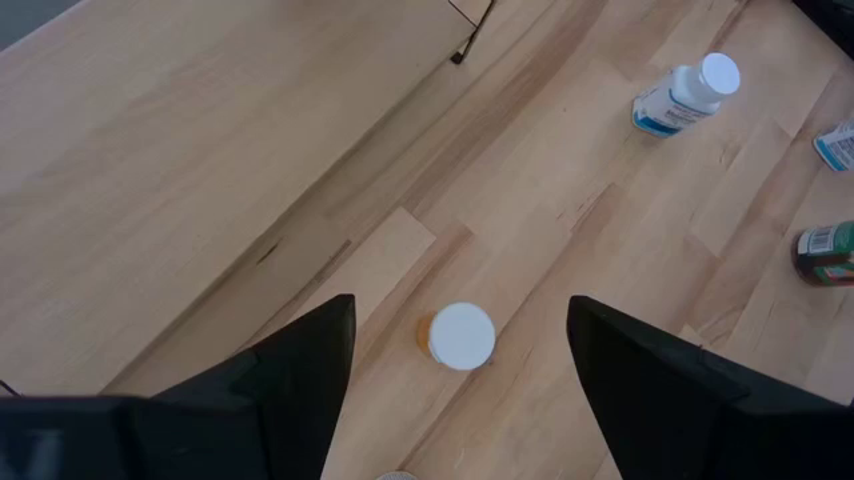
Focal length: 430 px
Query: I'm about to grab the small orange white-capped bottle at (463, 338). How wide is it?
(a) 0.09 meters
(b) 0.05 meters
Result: (b) 0.05 meters
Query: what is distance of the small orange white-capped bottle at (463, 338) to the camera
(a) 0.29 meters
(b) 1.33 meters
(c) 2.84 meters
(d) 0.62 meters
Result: (a) 0.29 meters
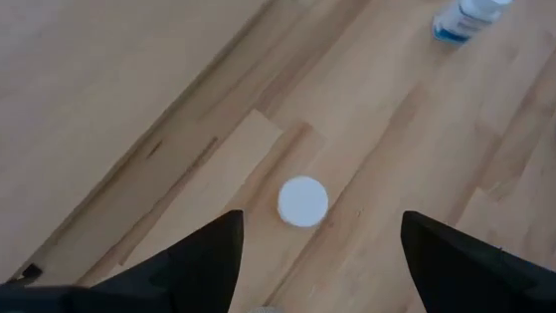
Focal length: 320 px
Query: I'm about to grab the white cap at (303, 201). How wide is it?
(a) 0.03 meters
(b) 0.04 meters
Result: (b) 0.04 meters
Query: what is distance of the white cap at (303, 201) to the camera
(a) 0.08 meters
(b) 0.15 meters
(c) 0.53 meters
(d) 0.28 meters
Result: (d) 0.28 meters
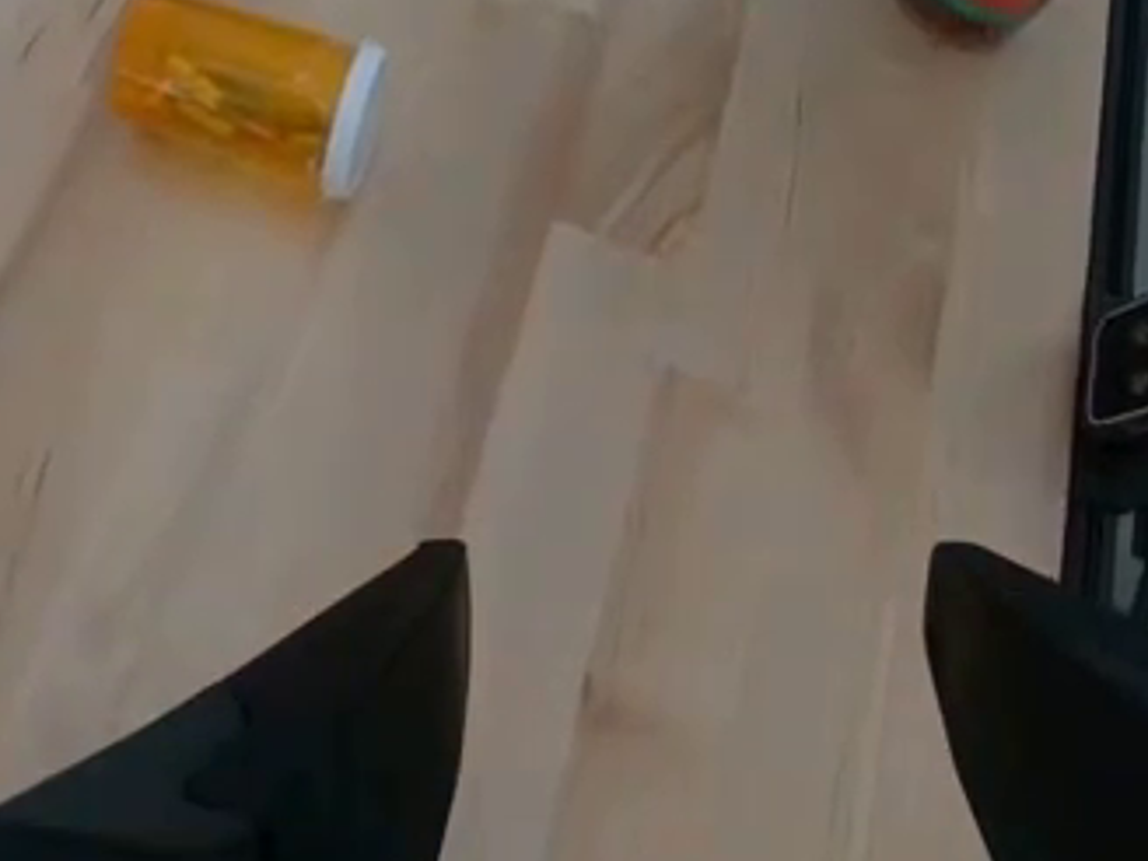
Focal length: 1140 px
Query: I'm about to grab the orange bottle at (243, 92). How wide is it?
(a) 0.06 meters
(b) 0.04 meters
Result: (b) 0.04 meters
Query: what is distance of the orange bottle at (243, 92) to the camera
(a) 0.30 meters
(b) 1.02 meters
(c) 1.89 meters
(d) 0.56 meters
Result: (a) 0.30 meters
